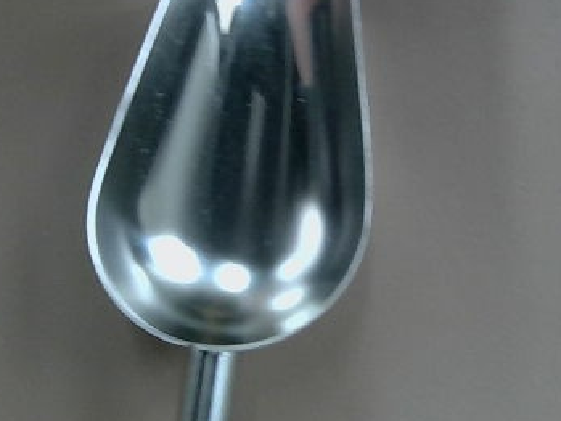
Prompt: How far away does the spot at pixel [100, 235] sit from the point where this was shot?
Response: about 26.3 cm

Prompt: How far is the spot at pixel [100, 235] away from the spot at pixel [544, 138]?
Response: about 16.8 cm

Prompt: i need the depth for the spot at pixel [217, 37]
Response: about 26.7 cm

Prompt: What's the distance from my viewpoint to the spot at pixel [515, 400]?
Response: about 28.0 cm

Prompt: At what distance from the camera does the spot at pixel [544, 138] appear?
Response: about 27.9 cm

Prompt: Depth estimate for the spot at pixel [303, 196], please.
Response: about 26.4 cm

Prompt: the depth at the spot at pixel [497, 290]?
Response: about 28.1 cm

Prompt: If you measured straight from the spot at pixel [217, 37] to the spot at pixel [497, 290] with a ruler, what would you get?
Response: about 14.1 cm

